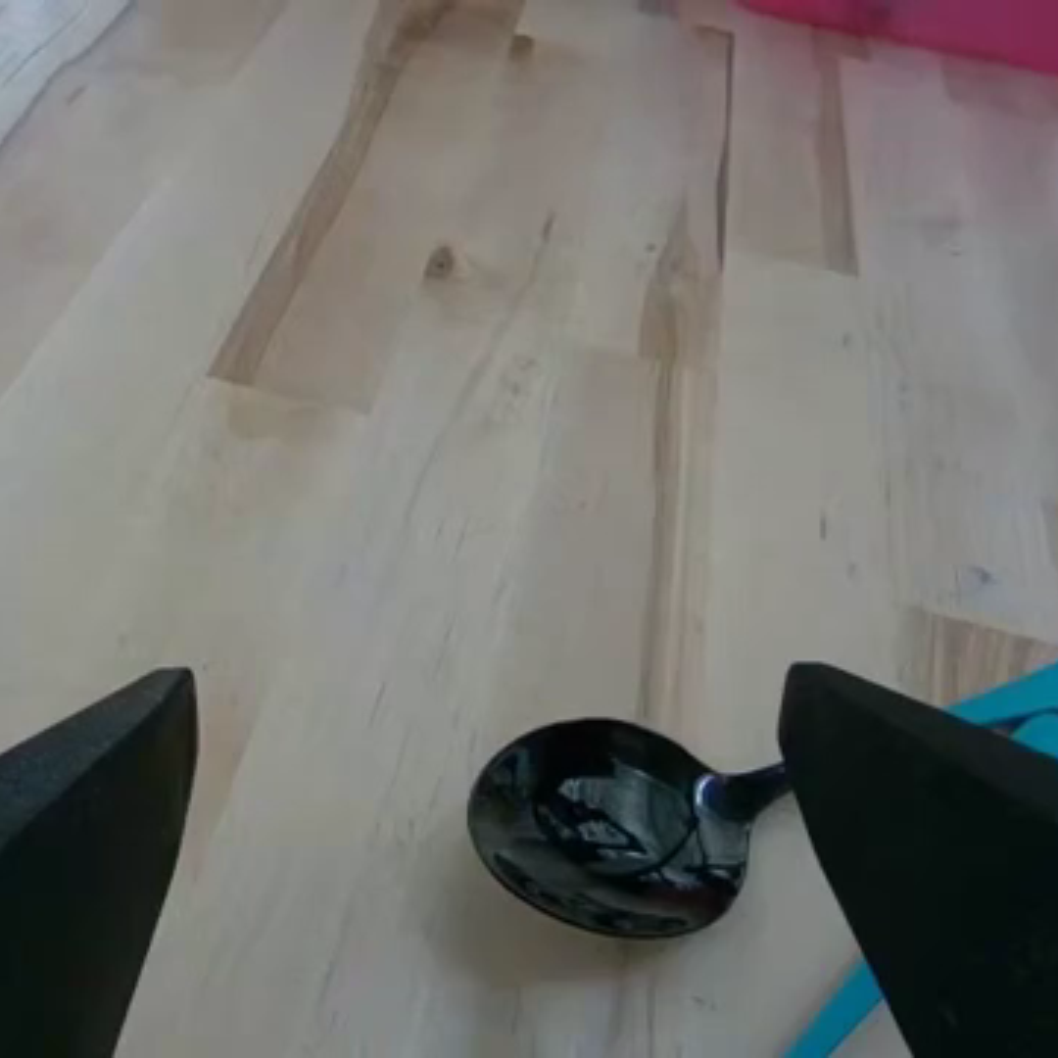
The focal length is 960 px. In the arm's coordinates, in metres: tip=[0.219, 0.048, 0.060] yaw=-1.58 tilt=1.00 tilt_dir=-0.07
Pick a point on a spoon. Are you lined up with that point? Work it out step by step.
Spoon: pixel (609, 824)
Spot straight below the gripper: (423, 904)
Offset right in the picture ≈ 0.028 m
Offset up in the picture ≈ 0.006 m
Picture right, in the arm's axes = (cos(yaw), sin(yaw)) = (cos(-1.58), sin(-1.58)) = (-0.009, -1.000)
Picture up, in the arm's axes = (-sin(yaw), cos(yaw)) = (1.000, -0.009)
Move = offset right × picture right + offset up × picture up = 0.028 × (-0.009, -1.000) + 0.006 × (1.000, -0.009) = (0.006, -0.028) m
New position = tip + move = (0.219, 0.048) + (0.006, -0.028) = (0.225, 0.020) m
Length of the move = √(0.006² + (-0.028)²) = 0.029 m
Lined up (within 0.02 m)? 0.029 ≥ 0.02, so no
